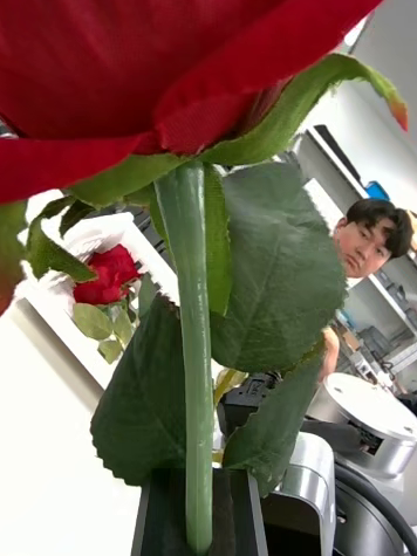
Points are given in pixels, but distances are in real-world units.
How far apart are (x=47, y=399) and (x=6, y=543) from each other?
0.530 feet

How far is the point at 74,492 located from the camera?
45.3 centimetres

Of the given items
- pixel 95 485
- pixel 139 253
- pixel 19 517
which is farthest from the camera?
pixel 139 253

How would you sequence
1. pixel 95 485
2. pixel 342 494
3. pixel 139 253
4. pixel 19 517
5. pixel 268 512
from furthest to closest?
pixel 139 253
pixel 95 485
pixel 19 517
pixel 342 494
pixel 268 512

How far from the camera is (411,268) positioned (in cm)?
489.4

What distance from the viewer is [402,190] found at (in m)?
4.93

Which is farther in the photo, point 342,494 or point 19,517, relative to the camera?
point 19,517

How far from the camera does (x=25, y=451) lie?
1.425 ft

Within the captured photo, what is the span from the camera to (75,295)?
63.5 cm

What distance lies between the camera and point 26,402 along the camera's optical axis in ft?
1.56

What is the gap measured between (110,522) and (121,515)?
0.068 ft

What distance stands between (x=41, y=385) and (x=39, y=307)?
9.8 cm

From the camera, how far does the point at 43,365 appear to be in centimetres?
53.5

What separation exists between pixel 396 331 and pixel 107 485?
5.05 metres

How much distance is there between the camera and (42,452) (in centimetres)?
45.1

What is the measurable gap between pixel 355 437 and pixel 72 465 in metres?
0.33

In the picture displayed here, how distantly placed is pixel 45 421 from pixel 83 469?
6.4cm

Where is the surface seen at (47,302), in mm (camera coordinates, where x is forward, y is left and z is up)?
(557, 195, -29)

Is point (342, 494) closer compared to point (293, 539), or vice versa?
point (293, 539)

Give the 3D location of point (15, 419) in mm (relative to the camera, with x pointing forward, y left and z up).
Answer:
(449, 187, -137)

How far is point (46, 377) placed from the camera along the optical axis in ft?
1.72

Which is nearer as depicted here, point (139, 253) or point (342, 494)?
point (342, 494)

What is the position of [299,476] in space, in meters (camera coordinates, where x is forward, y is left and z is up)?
(0.125, -0.024, -0.053)
